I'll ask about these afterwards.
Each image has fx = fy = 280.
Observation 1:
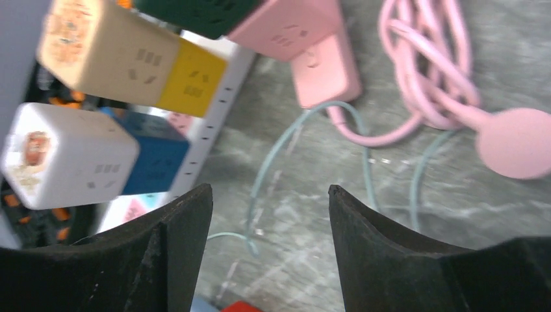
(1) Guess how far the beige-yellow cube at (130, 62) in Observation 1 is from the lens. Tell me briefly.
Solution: Roughly 17.9 cm from the viewpoint.
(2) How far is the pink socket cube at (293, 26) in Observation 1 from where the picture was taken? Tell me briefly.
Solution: Roughly 18.8 cm from the viewpoint.
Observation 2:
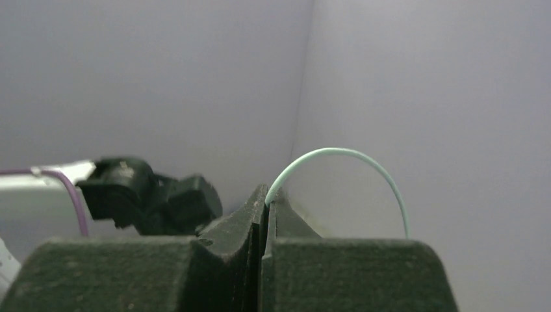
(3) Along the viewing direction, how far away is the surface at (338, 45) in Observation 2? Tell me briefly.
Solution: Maybe 82.3 cm.
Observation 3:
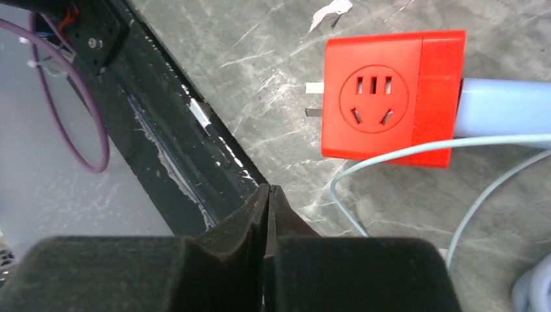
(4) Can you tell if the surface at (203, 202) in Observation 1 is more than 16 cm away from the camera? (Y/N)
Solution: N
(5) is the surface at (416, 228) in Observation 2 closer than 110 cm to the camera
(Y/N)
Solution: Y
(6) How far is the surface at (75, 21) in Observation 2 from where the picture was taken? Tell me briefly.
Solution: It's roughly 56.4 cm from the lens.
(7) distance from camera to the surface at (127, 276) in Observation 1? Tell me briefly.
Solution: It's 6.6 cm away.
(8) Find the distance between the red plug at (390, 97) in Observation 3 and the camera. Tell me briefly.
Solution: Close to 12.6 cm.
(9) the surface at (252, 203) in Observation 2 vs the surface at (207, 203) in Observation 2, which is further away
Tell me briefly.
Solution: The surface at (207, 203) in Observation 2, it's more distant.
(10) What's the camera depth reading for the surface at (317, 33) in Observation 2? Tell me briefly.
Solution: Somewhere near 88.3 cm.
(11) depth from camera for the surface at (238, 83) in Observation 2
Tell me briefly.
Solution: I'd say 84.0 cm.
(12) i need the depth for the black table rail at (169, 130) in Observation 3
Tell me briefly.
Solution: It's 27.2 cm away.
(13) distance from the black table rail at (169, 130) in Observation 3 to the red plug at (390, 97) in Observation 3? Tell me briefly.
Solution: Somewhere around 21.4 cm.
